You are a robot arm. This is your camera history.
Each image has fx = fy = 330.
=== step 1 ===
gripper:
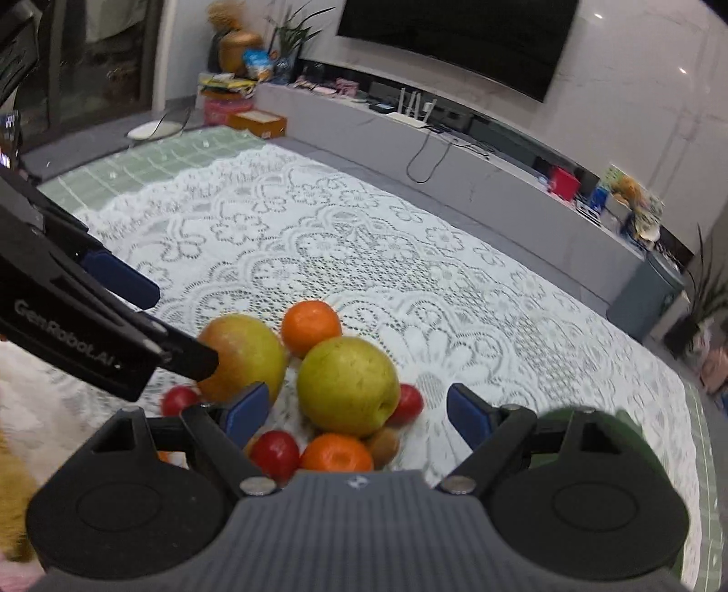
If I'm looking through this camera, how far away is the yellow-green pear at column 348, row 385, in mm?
Roughly 201 mm.
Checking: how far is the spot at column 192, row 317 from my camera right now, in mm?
About 273 mm from the camera.
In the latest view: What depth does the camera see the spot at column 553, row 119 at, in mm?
1342 mm from the camera.
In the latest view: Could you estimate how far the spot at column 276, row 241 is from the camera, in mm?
Close to 382 mm.
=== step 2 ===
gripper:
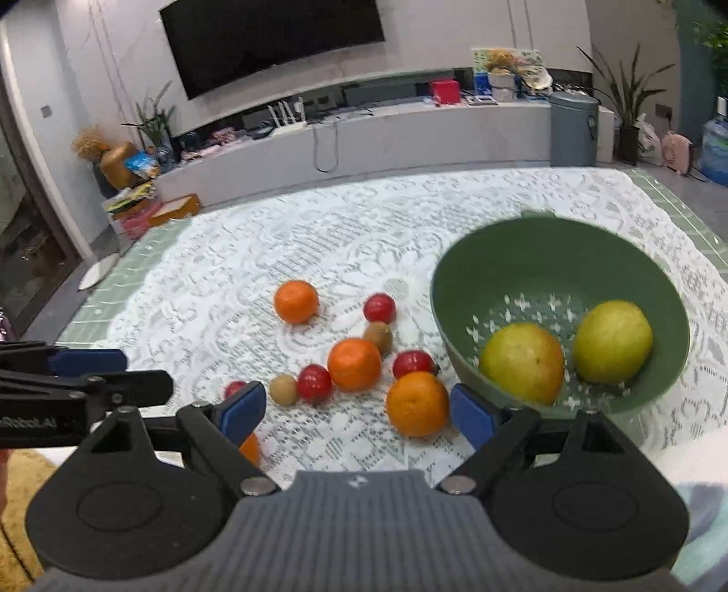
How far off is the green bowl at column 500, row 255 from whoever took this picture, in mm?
Estimated at 283 mm.
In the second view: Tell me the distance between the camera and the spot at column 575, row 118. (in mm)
1126 mm.
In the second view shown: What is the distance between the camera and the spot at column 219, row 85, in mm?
The camera is 1584 mm from the spot at column 219, row 85.
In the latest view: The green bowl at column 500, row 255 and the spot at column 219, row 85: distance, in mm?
2039 mm or so.
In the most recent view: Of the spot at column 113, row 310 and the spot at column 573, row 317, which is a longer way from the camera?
the spot at column 113, row 310
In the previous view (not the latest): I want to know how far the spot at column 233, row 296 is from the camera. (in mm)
About 304 mm.
